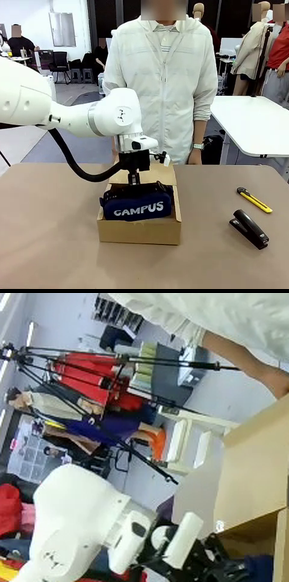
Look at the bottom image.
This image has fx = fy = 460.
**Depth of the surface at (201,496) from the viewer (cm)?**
115.6 centimetres

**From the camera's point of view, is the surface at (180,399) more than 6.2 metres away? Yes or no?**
no

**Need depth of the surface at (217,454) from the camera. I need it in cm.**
113.1 centimetres

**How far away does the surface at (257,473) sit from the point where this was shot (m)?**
0.740 metres

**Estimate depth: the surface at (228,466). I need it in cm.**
86.5 centimetres

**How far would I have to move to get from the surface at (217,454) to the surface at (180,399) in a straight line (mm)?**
2932 millimetres

